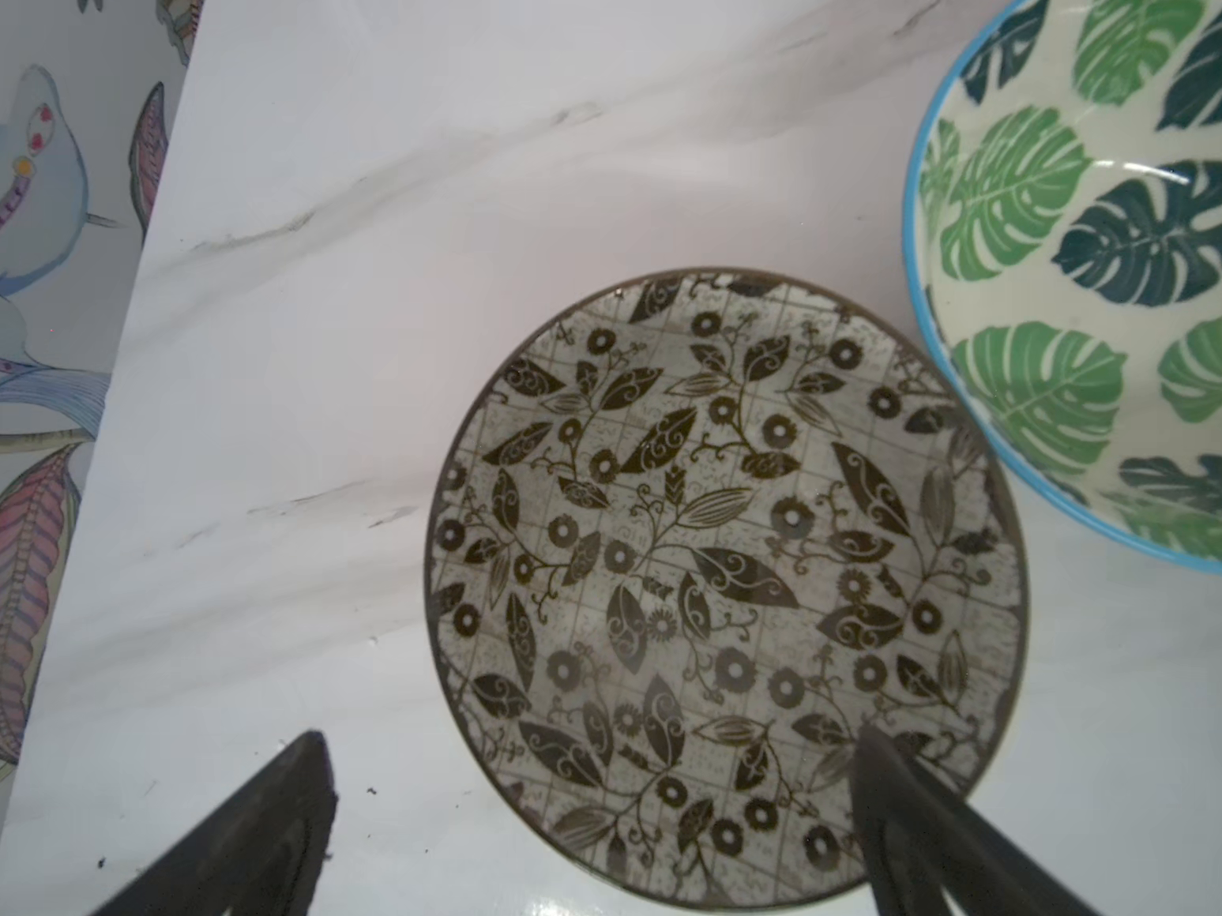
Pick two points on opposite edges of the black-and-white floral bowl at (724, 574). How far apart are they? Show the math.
Real size: about 11.7 cm
Edges: (493, 783), (951, 389)
Size in pixels = sqrt((951 - 493)^2 + (783 - 389)^2) = 604 px
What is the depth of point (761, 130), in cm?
17.1
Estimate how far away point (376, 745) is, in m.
0.17
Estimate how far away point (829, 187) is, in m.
0.17
